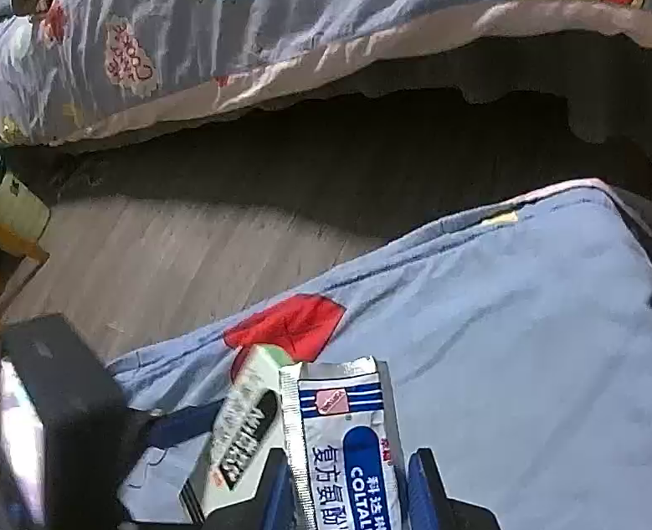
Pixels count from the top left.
Question: Need the closer of point x=509, y=511 and point x=238, y=188 to the camera.
Answer: point x=509, y=511

Question: Which is farther from the spot the photo was taken from, point x=332, y=126 or point x=403, y=385?
Answer: point x=332, y=126

Question: Give me the range from the camera to point x=11, y=270. I need it in cm.
Answer: around 145.1cm

Question: What's the depth of point x=385, y=324 in this frame? I need it in cm.
Answer: around 30.8cm

